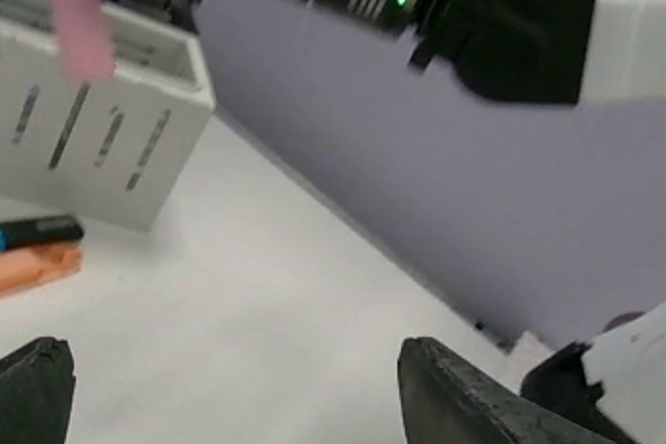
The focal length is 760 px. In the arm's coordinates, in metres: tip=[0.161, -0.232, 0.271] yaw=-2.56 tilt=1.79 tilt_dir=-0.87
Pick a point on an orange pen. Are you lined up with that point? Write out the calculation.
Orange pen: pixel (26, 267)
Where the gripper would land if lowered vertically: below the picture
Error right in the picture ≈ -0.046 m
Error up in the picture ≈ 0.302 m
Picture right, in the arm's axes = (cos(yaw), sin(yaw)) = (cos(-2.56), sin(-2.56)) = (-0.836, -0.549)
Picture up, in the arm's axes = (-sin(yaw), cos(yaw)) = (0.549, -0.836)
Move = error right × picture right + error up × picture up = -0.046 × (-0.836, -0.549) + 0.302 × (0.549, -0.836) = (0.204, -0.227) m
Target = tip + move = (0.161, -0.232) + (0.204, -0.227) = (0.365, -0.459) m
Distance to move = √(0.204² + (-0.227)²) = 0.305 m
Lined up (within 0.02 m)? 0.305 ≥ 0.02, so no
